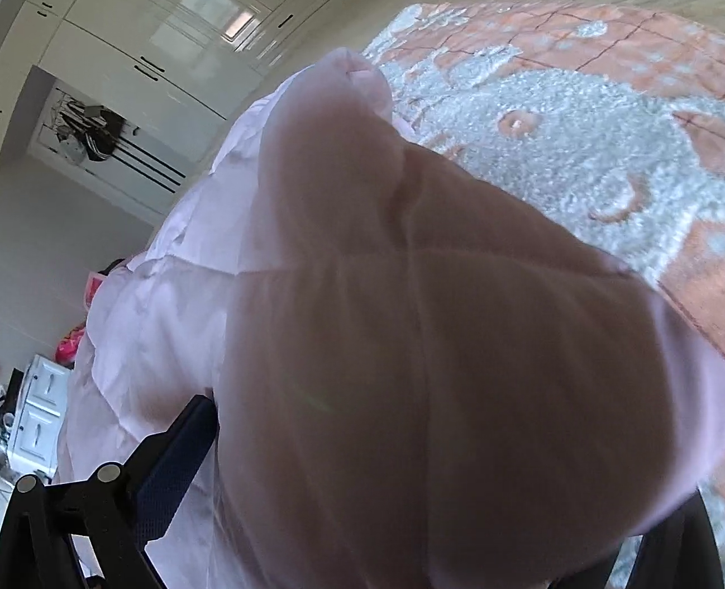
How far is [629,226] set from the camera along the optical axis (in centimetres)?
8.9

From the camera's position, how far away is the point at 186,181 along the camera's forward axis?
45.90 inches

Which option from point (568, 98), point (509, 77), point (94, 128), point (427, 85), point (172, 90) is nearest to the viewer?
point (568, 98)

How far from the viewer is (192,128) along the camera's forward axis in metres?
2.004

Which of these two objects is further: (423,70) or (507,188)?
(423,70)

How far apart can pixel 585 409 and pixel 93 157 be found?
135.80 inches

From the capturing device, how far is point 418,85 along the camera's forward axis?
0.240 metres

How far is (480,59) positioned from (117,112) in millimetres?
2608

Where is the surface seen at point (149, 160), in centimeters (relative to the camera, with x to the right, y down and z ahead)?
(-187.1, -120.7, 244.4)

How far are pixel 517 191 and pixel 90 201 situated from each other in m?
3.463

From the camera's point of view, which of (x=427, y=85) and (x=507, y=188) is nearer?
(x=507, y=188)

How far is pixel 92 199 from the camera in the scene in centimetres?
235.8

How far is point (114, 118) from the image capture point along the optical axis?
6.556 ft

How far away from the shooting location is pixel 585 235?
0.102m

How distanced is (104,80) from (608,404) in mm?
2766

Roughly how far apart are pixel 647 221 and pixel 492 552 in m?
0.110

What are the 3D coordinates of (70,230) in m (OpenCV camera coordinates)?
(-2.340, -0.539, 1.970)

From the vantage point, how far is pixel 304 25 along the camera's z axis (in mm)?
1735

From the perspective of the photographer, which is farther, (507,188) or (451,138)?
(451,138)

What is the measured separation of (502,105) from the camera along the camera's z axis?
16.3cm

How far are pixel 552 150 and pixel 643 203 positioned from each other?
0.053 m

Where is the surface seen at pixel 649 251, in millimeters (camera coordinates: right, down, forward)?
(93, -15, 82)

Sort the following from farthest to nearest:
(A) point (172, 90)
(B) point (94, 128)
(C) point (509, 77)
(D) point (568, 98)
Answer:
(B) point (94, 128) > (A) point (172, 90) > (C) point (509, 77) > (D) point (568, 98)
